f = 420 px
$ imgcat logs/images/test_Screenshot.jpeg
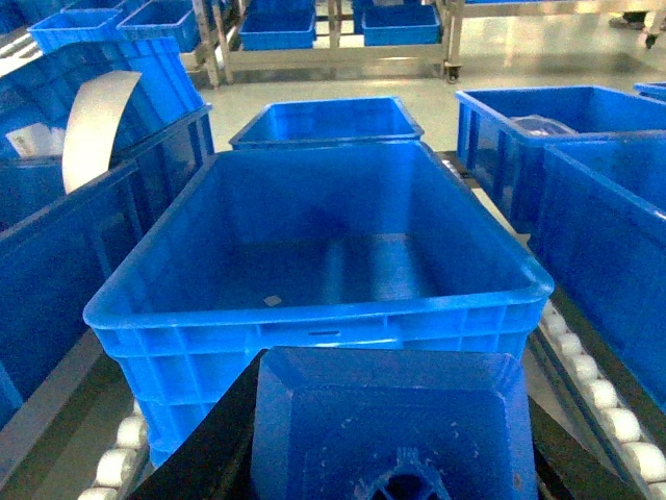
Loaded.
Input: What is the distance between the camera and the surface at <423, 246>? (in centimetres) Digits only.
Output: 62.7
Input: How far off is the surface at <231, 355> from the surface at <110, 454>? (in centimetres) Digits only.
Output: 19.8
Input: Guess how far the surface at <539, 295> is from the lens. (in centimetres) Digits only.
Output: 27.6
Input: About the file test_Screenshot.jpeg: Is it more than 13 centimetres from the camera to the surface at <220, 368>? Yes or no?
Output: yes
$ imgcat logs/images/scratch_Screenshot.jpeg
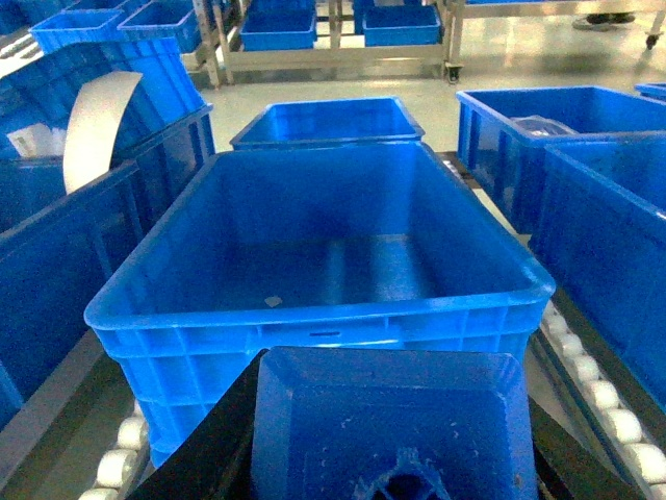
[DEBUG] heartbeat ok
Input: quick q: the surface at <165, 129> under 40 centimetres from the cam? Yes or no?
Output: no
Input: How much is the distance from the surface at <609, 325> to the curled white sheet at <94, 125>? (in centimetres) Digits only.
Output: 71.2
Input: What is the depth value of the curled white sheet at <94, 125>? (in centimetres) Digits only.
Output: 58.9
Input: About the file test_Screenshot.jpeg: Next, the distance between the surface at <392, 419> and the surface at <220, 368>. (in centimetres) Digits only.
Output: 25.4
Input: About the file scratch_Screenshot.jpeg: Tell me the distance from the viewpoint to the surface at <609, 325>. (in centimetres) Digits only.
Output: 46.5
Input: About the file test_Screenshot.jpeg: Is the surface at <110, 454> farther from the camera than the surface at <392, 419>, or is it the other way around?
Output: surface at <110, 454>
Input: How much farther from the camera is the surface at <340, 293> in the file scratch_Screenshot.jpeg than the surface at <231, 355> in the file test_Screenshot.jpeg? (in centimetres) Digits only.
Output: 30.2
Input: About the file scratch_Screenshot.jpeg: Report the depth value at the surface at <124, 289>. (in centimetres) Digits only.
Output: 31.5
